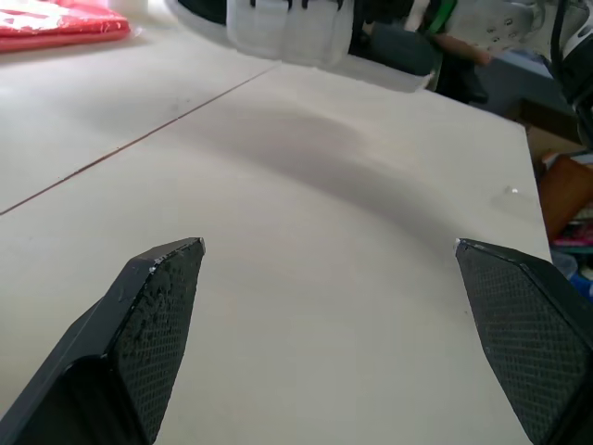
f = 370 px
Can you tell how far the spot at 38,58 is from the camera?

approximately 415 mm

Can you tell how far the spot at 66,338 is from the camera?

approximately 59 mm

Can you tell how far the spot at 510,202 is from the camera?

approximately 423 mm

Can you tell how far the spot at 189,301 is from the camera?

approximately 90 mm

